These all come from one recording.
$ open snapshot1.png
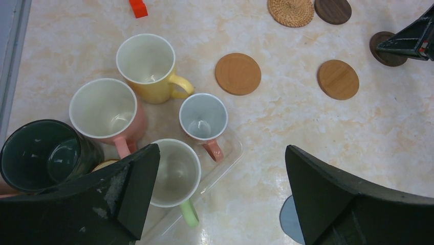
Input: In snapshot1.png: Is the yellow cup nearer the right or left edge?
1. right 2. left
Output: 2.
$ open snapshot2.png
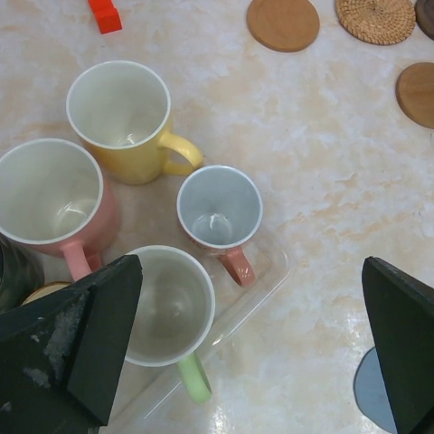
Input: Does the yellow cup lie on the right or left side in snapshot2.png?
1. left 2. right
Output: 1.
